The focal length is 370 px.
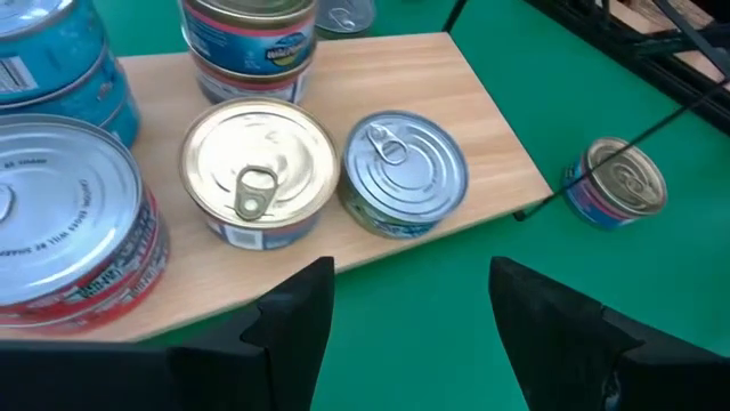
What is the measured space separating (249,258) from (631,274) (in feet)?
1.17

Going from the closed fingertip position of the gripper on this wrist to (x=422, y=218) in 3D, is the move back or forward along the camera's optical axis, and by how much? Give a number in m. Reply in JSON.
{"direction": "forward", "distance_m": 0.121}

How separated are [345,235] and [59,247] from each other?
147 millimetres

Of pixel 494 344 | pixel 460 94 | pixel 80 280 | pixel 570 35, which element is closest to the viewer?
pixel 80 280

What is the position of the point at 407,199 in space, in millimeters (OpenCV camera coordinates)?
(25, -6, 235)

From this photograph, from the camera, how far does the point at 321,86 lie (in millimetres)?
296

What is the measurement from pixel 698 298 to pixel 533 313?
411 millimetres

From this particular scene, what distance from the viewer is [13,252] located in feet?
0.45

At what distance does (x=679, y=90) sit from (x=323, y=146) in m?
0.56

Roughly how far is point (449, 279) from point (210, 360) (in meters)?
0.27

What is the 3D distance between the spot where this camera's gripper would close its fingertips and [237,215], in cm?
11.3

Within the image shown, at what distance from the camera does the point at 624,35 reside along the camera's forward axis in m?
0.52

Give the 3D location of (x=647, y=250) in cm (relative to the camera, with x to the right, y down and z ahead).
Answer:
(28.6, 4.3, 37.5)

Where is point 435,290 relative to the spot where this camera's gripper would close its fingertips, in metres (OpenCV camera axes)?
(0.043, 0.046, 0.186)

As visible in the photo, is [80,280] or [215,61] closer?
[80,280]

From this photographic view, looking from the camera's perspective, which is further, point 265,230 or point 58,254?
point 265,230

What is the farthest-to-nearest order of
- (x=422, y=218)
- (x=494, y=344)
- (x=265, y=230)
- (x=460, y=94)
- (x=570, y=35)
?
(x=570, y=35) → (x=460, y=94) → (x=494, y=344) → (x=422, y=218) → (x=265, y=230)

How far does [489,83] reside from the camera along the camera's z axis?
1.399ft

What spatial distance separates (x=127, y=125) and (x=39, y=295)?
0.397 feet

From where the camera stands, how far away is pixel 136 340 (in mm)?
193

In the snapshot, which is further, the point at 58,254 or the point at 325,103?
the point at 325,103

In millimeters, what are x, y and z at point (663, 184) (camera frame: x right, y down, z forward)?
(284, -24, 352)

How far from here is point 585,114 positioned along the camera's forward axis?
449mm

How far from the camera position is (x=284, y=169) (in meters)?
0.21

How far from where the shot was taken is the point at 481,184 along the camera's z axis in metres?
0.30

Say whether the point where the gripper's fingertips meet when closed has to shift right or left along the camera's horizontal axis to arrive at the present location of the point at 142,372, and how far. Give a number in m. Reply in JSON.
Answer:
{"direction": "left", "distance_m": 0.034}

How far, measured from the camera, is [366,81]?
31.2cm
